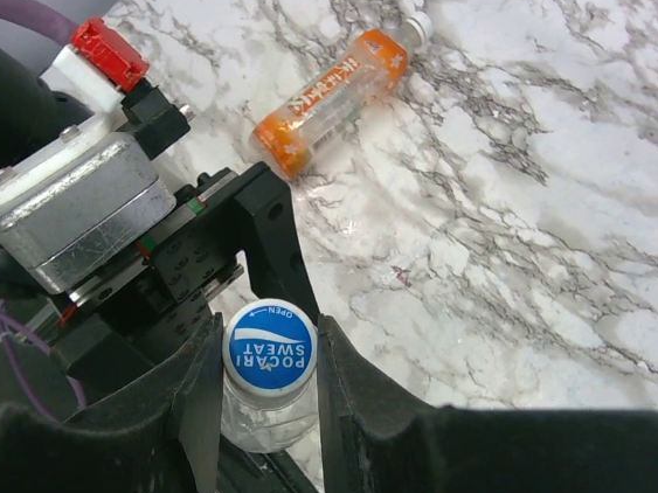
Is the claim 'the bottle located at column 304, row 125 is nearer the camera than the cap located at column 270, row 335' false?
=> yes
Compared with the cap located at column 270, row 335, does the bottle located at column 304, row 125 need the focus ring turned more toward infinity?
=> yes
